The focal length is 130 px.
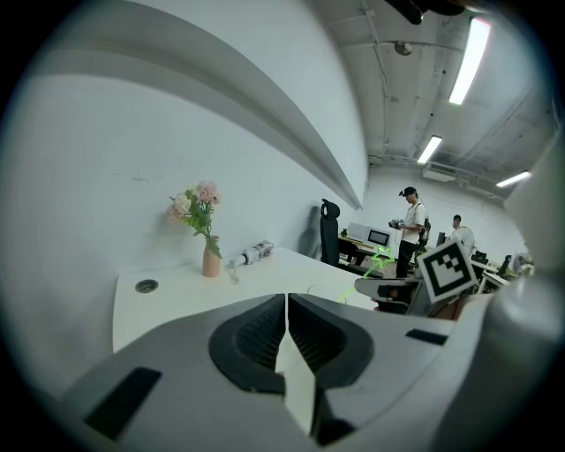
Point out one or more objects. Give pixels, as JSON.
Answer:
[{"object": "star", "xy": [380, 260]}]

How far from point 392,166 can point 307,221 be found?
4.59m

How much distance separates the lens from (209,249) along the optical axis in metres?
0.37

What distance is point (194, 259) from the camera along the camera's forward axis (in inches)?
17.61

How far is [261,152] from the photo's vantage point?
0.60 meters

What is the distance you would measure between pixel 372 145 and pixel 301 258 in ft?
13.03

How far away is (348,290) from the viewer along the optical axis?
1.483 ft

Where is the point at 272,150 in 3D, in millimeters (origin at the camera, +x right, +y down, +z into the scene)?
(-64, -412, 659)

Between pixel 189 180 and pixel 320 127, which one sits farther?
pixel 320 127

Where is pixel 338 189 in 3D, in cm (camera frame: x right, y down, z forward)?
(79.4, -54.7, 182.8)

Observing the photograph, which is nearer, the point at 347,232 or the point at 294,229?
the point at 294,229

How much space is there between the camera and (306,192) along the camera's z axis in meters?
1.05

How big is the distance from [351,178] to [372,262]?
258.3 centimetres

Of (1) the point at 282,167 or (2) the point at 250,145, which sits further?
(1) the point at 282,167

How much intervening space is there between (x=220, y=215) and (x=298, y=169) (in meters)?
0.65

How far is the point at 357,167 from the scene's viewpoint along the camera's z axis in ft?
6.70

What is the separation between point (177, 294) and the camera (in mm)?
272

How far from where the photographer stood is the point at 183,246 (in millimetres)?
406
